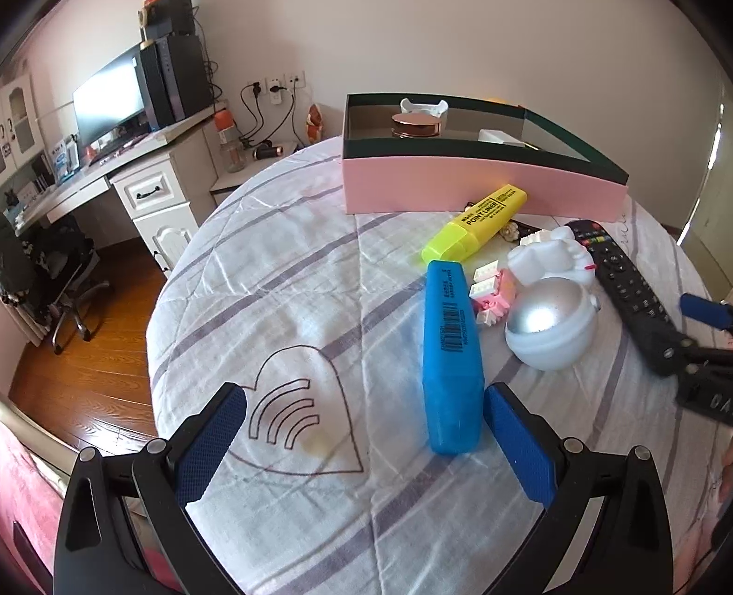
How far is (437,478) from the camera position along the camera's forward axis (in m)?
0.091

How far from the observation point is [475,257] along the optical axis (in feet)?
0.575

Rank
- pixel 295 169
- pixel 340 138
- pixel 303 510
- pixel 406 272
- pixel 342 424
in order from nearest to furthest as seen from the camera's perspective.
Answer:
pixel 303 510 → pixel 342 424 → pixel 406 272 → pixel 295 169 → pixel 340 138

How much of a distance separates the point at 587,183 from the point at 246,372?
0.298 meters

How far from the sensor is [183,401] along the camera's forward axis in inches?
4.50

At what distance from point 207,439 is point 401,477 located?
0.071 meters

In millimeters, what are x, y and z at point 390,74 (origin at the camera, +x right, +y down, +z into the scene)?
(108, -971, 968)

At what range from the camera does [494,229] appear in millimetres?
174

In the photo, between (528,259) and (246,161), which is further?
(246,161)

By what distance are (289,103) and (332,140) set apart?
0.996m

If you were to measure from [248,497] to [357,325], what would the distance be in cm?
9.6

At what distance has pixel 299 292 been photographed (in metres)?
0.158

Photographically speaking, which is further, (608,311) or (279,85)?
(279,85)

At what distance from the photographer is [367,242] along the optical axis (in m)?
0.187

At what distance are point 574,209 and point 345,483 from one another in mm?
279

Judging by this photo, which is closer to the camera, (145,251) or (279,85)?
(279,85)

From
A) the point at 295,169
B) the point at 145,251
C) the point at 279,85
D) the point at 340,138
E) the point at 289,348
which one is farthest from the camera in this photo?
the point at 145,251

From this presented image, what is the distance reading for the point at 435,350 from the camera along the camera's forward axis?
113mm

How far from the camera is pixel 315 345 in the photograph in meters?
0.134

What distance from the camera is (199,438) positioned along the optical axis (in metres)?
0.070

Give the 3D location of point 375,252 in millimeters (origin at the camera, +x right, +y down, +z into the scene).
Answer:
(5, -28, 179)

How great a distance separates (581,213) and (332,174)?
0.821 ft

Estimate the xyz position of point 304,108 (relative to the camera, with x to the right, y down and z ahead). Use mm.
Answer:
(-274, -847, 1060)
